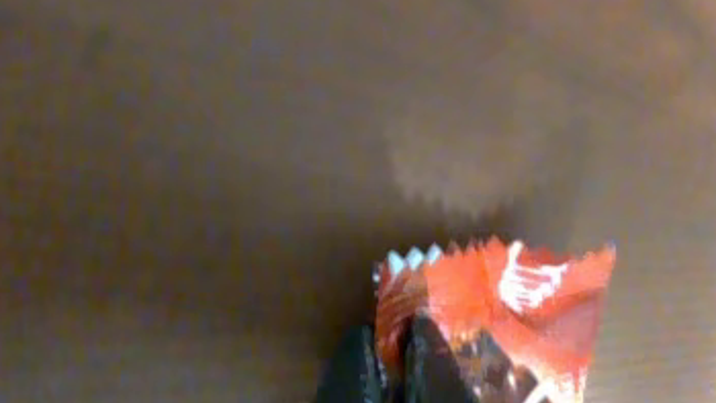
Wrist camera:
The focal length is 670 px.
(1) Given 50 millimetres, is the orange-red snack packet located at (516, 338) nearer the camera than that? (Y/N)
Solution: N
(2) Check whether the distance from the camera to point (181, 266) exceeds 100 millimetres. (Y/N)
Solution: N
(3) What distance is there between the orange-red snack packet located at (516, 338) and point (183, 219) in mm? No need to be exact. Tell me briefly.
Solution: The distance is about 62 millimetres.
(4) Compute the norm of the vector from point (316, 80) to point (181, 266). I need it in mm. No need to be exact. Tell me briefly.
Solution: That's roughly 27 millimetres.
(5) Need depth of point (258, 125) from the camera. I need it in mm. No need to be exact. Tell me briefly.
Solution: 78 millimetres or so.
